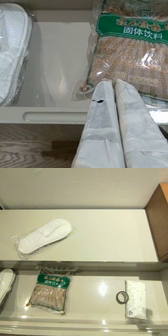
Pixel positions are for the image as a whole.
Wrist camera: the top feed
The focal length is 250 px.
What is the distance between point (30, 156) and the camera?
87.9cm

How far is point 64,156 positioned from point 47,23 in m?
0.48

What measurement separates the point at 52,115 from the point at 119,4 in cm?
34.2

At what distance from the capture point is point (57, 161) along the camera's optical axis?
870 mm

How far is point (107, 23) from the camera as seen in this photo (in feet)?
1.81

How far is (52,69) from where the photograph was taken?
0.56 meters

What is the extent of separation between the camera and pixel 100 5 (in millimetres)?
576

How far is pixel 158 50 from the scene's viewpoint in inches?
20.28

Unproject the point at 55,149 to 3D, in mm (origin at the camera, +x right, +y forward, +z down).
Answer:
(-102, 885, 231)

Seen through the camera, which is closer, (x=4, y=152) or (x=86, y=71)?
(x=86, y=71)

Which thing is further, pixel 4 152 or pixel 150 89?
pixel 4 152

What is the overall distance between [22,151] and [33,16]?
49.4 cm

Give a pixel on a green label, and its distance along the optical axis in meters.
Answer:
(141, 28), 0.538 meters

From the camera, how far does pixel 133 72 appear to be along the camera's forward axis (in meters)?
0.51

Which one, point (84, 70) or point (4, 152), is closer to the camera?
point (84, 70)

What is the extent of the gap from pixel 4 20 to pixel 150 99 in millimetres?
340

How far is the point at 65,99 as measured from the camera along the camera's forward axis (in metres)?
0.54

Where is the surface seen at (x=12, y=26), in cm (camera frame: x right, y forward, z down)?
(-14.8, 53.7, -11.7)
